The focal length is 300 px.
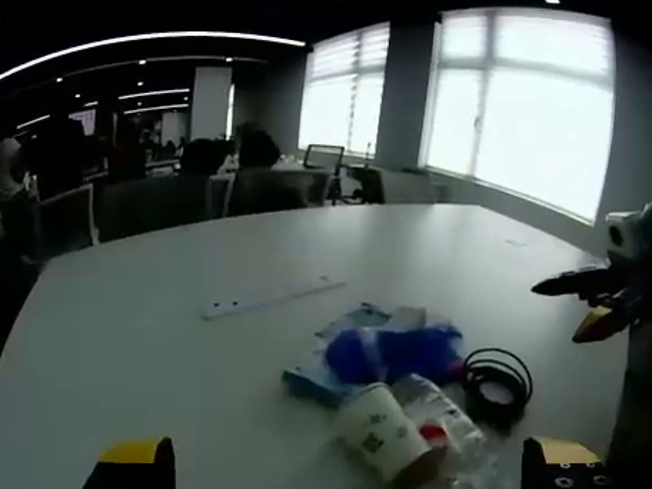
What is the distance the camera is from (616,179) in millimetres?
1277

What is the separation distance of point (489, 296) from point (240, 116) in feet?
19.036

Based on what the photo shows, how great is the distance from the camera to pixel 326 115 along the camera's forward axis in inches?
154.42

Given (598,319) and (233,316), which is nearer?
(598,319)

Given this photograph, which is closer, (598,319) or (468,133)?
(598,319)

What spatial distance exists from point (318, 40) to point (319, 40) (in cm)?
3.0

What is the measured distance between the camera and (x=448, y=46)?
226.6 centimetres

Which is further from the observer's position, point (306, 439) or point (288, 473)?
point (306, 439)

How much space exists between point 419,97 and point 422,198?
1383 mm

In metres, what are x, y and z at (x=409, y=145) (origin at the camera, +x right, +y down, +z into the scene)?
(0.794, -1.014, 2.838)

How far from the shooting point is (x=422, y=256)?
702 millimetres

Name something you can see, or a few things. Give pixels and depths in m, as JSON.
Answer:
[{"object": "cup", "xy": [386, 433], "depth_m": 0.223}]

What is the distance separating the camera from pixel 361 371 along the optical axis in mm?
338

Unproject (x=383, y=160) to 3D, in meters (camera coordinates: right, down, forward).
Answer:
(0.594, -0.913, 3.147)

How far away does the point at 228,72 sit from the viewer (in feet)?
15.596

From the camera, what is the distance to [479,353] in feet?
1.228

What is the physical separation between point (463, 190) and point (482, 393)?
244.3 cm

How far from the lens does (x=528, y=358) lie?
35.6cm
